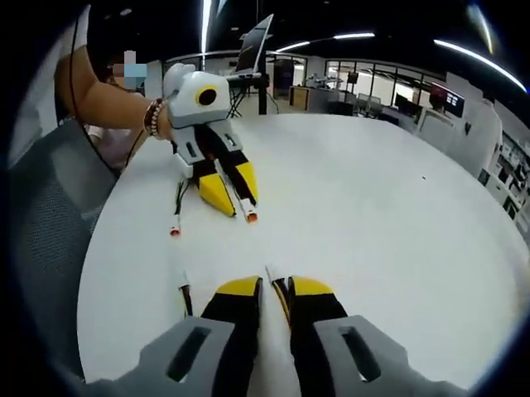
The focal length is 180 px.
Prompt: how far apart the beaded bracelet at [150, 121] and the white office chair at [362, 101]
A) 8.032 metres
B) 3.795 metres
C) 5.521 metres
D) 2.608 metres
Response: C

